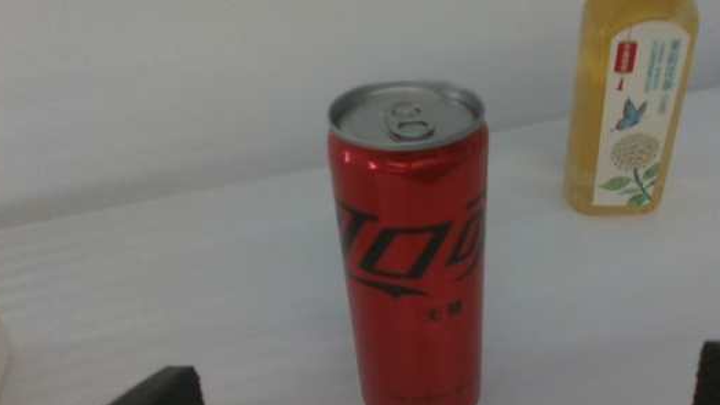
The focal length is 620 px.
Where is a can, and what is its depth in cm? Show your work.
Location: (405, 276)
Endpoints: (343, 258), (483, 258)
Size in pixels = 483 - 343 = 140 px
Actual size ≈ 5.3 cm
Distance = focal length × actual size / size in pixels = 620 × 5.3 / 140 = 23.5 cm
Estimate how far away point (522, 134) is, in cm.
52.7
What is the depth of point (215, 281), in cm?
37.8
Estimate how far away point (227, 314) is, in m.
0.35
